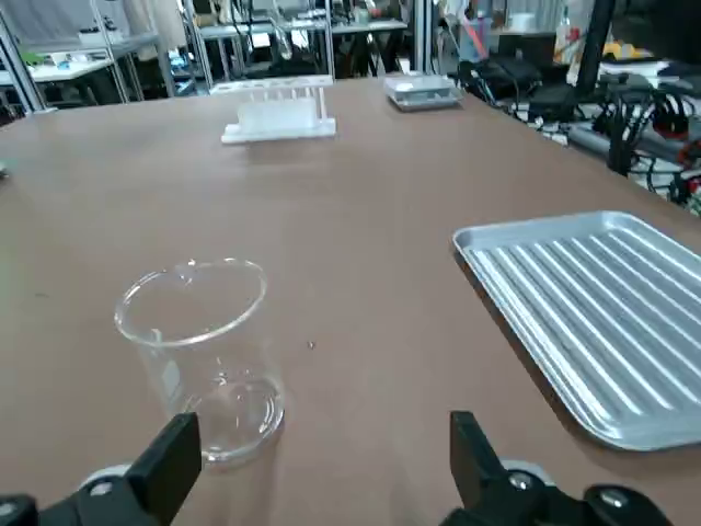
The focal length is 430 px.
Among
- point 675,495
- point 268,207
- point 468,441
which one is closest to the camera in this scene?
point 468,441

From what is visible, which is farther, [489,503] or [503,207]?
[503,207]

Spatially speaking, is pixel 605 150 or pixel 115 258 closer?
pixel 115 258

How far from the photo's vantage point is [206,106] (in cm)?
113.6

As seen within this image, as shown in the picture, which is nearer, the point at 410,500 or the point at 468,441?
the point at 468,441

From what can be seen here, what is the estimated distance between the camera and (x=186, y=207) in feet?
1.86

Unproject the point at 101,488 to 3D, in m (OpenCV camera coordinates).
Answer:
(-0.056, 0.050, 0.095)

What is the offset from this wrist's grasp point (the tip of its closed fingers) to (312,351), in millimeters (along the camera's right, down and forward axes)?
(-21, 10, 163)

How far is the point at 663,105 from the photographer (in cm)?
64.1

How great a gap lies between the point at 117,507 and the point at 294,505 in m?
0.15

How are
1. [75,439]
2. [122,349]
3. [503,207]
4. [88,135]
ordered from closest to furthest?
[75,439] < [122,349] < [503,207] < [88,135]

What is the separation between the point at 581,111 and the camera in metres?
0.88

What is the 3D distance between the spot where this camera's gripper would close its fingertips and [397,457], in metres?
0.11

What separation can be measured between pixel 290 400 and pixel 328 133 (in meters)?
0.62

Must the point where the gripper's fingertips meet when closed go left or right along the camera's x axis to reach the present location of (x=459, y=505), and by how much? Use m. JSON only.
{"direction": "right", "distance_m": 0.064}

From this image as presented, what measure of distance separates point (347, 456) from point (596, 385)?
0.545ft

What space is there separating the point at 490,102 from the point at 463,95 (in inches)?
4.10

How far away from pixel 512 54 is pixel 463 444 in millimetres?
1265

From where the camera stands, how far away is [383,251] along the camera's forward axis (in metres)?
0.43

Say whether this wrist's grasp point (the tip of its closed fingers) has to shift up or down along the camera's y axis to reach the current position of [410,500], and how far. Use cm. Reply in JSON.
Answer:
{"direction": "down", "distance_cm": 6.8}

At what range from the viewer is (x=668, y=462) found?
22.7 centimetres

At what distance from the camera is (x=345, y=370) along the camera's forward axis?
0.984 ft

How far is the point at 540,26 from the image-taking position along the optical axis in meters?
1.16

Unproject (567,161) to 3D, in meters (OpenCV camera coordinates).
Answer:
(0.314, -0.150, 0.613)

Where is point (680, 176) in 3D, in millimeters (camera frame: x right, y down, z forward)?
(427, -114, 546)

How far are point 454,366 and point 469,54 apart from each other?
3.812 feet

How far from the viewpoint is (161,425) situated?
0.27 metres
